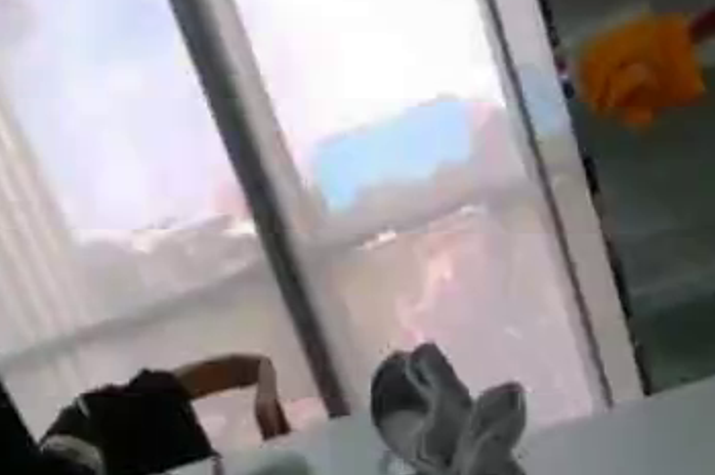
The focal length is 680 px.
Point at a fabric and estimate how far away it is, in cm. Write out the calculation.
Position in the image: (642, 76)
Endpoints: (621, 27), (659, 109)
Size in the image = sqrt((659 - 621)**2 + (109 - 27)**2) = 90 px
Actual size ~ 14.3 cm
Distance from the camera = focal length * actual size / size in the image = 680 * 14.3 / 90 = 108.0 cm
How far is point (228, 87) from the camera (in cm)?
172.3
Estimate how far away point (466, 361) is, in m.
1.824
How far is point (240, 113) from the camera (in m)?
1.738
